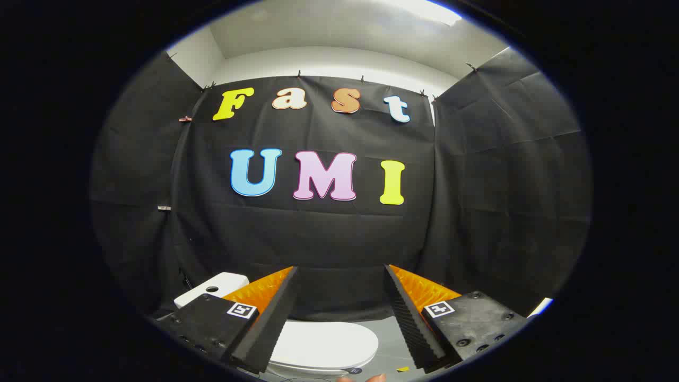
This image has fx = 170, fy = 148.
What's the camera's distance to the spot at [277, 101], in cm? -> 103.8 cm
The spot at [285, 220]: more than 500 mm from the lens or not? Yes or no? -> Yes
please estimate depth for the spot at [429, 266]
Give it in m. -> 1.058 m
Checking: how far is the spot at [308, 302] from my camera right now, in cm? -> 99.2 cm
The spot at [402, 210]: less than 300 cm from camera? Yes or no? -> Yes
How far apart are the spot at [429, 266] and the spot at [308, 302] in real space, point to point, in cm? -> 91.5 cm
